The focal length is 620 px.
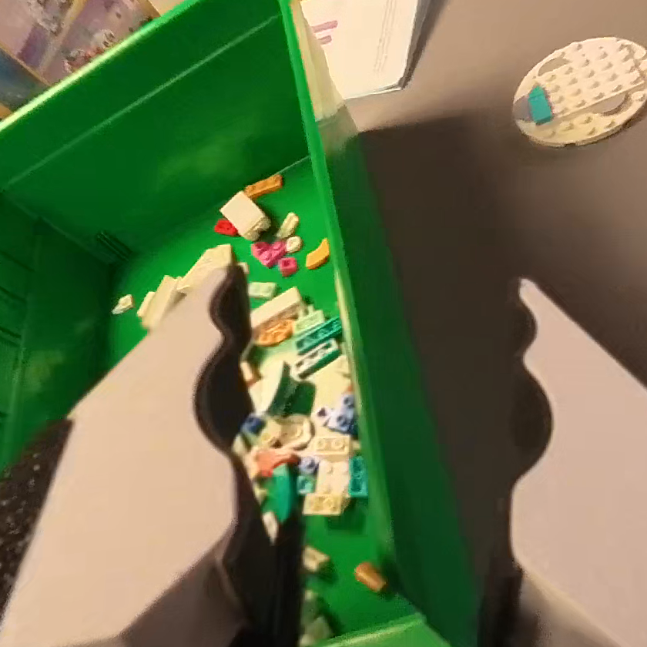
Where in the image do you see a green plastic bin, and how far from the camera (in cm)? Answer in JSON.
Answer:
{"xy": [132, 117], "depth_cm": 34.3}

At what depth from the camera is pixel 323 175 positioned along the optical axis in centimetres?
19.3

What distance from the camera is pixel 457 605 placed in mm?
167

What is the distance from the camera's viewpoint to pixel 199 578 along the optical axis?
0.228 ft

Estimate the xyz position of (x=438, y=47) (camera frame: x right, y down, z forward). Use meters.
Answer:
(0.069, -0.158, 0.358)

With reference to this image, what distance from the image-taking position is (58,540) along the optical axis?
7.5cm

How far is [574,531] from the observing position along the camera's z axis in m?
0.072

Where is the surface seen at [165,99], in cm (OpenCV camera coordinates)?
(-7.9, -11.6, 33.7)

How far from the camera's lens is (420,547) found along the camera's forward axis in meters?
0.150

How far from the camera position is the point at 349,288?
0.166 meters

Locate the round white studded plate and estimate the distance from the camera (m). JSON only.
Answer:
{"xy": [588, 93], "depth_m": 0.278}

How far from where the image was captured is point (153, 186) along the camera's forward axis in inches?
14.82
